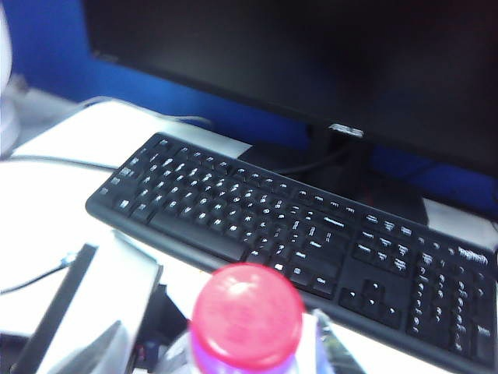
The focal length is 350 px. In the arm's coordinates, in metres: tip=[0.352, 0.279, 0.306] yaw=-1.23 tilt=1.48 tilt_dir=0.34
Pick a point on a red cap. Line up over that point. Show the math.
Red cap: at (247, 315)
Spot straight below the gripper: (220, 323)
Error right in the picture ≈ 0.007 m
Error up in the picture ≈ -0.002 m
Picture right, in the arm's axes = (cos(yaw), sin(yaw)) = (cos(-1.23), sin(-1.23)) = (0.334, -0.942)
Picture up, in the arm's axes = (-sin(yaw), cos(yaw)) = (0.942, 0.334)
Move = error right * picture right + error up * picture up = 0.007 * (0.334, -0.942) + (-0.002) * (0.942, 0.334) = (0.000, -0.007) m
Goal = tip + move = (0.352, 0.279) + (0.000, -0.007) = (0.352, 0.272) m
Distance to move = sqrt(0.000^2 + (-0.007)^2) = 0.007 m
Lined up to begin with (within 0.02 m)? 0.007 < 0.02, so yes
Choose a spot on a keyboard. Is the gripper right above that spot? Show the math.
Keyboard: at (311, 234)
Spot straight below the gripper: (220, 323)
Error right in the picture ≈ 0.087 m
Error up in the picture ≈ 0.229 m
Picture right, in the arm's axes = (cos(yaw), sin(yaw)) = (cos(-1.23), sin(-1.23)) = (0.334, -0.942)
Picture up, in the arm's axes = (-sin(yaw), cos(yaw)) = (0.942, 0.334)
Move = error right * picture right + error up * picture up = 0.087 * (0.334, -0.942) + 0.229 * (0.942, 0.334) = (0.245, -0.005) m
Goal = tip + move = (0.352, 0.279) + (0.245, -0.005) = (0.597, 0.274) m
Distance to move = sqrt(0.245^2 + (-0.005)^2) = 0.245 m
Lined up (within 0.02 m)? 0.245 >= 0.02, so no
